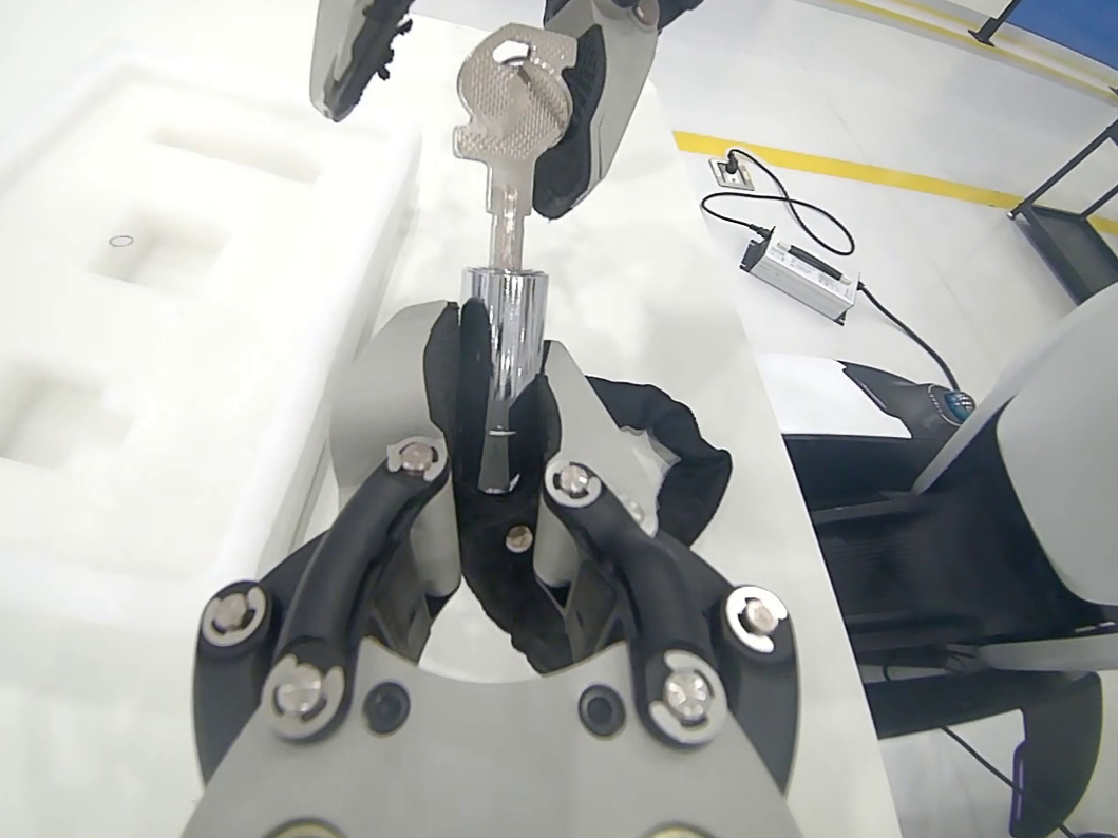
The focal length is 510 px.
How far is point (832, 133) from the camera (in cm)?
179.0
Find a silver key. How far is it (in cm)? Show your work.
Location: (511, 87)
Opposite edges: (501, 268), (519, 24)
Size in pixels = sqrt((519 - 501)**2 + (268 - 24)**2) = 245 px
Physical size ~ 5.1 cm
Depth = focal length * physical size / size in pixels = 510 * 5.1 / 245 = 10.6 cm
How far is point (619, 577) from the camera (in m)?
0.07
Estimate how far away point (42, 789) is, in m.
0.15
